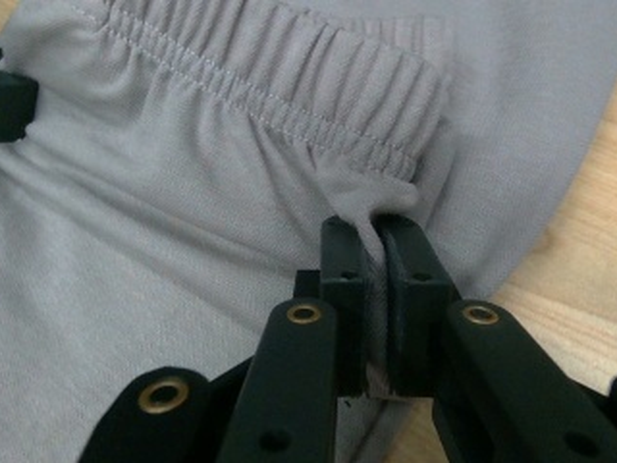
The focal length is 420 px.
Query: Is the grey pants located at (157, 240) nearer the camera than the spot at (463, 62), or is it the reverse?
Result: The grey pants located at (157, 240)
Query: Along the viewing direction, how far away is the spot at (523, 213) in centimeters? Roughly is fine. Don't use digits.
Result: Ten centimetres
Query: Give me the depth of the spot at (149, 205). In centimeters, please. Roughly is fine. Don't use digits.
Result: Eleven centimetres
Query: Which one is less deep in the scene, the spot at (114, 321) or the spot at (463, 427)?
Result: The spot at (463, 427)
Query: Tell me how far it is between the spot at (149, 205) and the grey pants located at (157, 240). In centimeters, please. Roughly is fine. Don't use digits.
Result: One centimetre
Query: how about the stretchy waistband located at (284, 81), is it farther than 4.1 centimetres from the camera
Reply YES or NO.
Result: YES
